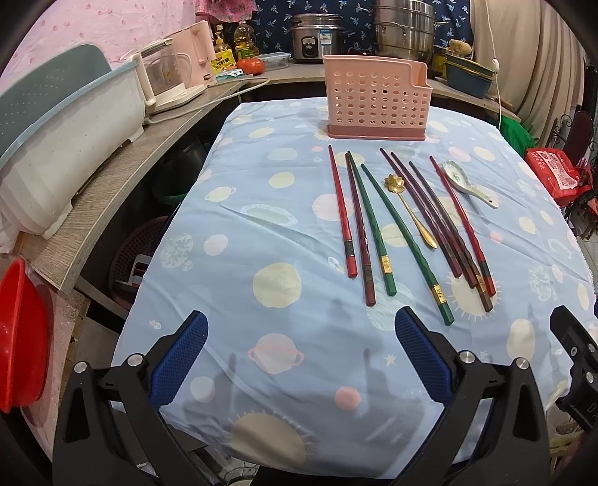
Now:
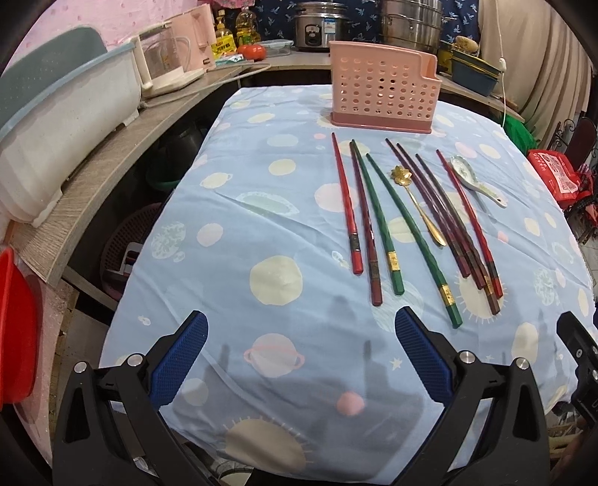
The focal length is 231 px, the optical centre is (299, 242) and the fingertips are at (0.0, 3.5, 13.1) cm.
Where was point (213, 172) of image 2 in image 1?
[217, 186]
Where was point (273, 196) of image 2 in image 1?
[274, 208]
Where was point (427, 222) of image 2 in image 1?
[419, 226]
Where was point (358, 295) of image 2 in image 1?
[354, 297]
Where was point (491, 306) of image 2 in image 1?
[484, 304]
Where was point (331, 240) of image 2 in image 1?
[328, 247]
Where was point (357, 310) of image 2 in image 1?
[353, 311]
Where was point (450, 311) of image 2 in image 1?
[442, 309]
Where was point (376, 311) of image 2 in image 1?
[371, 312]
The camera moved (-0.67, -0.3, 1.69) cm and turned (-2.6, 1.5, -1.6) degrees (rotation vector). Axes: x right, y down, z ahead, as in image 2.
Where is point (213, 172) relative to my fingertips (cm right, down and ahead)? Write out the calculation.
Match in image 1: (217, 186)
Lens distortion: small
Corrected for the turn = (217, 186) rotated by (2.6, -1.5, 1.6) degrees = (211, 172)
Disparity in x = 211 - 213 = -2 px, too small to triangulate
Depth ~ 29.1 cm
Right of the camera ~ -11.9 cm
Down from the camera ~ -9.7 cm
From the fingertips = (right, down, depth) - fingertips = (-11.9, -9.7, 29.1) - (0.0, 3.5, 13.1) = (-11.9, -13.2, 16.0) cm
Between the fingers? no
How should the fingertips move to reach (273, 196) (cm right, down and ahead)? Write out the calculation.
Match in image 1: (274, 208)
Lens distortion: small
Corrected for the turn = (274, 208) rotated by (2.6, -1.5, 1.6) degrees = (269, 196)
Disparity in x = 269 - 273 = -4 px, too small to triangulate
Depth ~ 25.0 cm
Right of the camera = (x - centre x) * depth / focal length = (273 - 299) * 25.0 / 231 = -2.8 cm
Down from the camera = (y - centre y) * depth / focal length = (196 - 242) * 25.0 / 231 = -5.0 cm
From the fingertips = (right, down, depth) - fingertips = (-2.8, -5.0, 25.0) - (0.0, 3.5, 13.1) = (-2.8, -8.5, 11.9) cm
Between the fingers? no
